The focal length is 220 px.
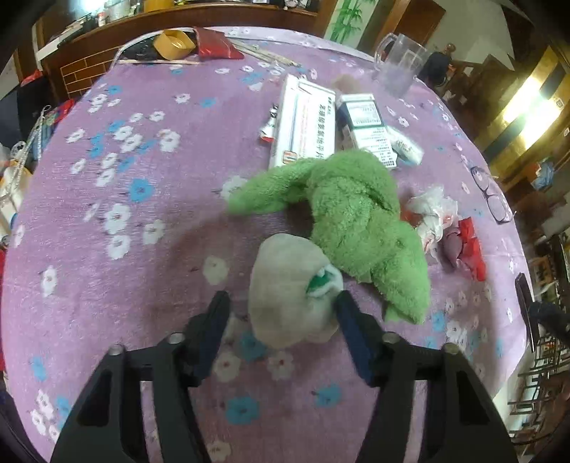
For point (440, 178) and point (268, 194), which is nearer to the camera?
point (268, 194)

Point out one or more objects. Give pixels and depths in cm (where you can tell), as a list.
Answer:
- red wrapper (470, 245): 15.8 cm
- clear jug (398, 67)
- red packet (214, 46)
- tape roll (175, 43)
- green fluffy cloth (349, 213): 10.7 cm

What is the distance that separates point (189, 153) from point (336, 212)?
0.477ft

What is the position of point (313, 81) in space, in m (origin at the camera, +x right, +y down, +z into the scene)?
(0.049, -0.257, 0.291)

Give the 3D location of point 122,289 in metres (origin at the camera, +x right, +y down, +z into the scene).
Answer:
(-0.111, 0.036, 0.118)

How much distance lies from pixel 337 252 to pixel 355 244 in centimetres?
1.0

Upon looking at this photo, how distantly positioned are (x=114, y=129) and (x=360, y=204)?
0.867 feet

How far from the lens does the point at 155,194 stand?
152 mm

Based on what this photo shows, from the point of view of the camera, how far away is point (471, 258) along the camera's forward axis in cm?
15.4

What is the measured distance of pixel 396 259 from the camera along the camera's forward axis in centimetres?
11.8

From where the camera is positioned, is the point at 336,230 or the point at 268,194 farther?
the point at 268,194

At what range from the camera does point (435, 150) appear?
0.297 meters

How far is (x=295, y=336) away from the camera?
105mm

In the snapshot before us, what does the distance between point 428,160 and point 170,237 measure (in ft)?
1.168

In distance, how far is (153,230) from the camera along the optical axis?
0.140 metres

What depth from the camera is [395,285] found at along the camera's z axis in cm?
12.3

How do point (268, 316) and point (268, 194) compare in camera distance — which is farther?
point (268, 194)

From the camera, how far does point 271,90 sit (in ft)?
0.801
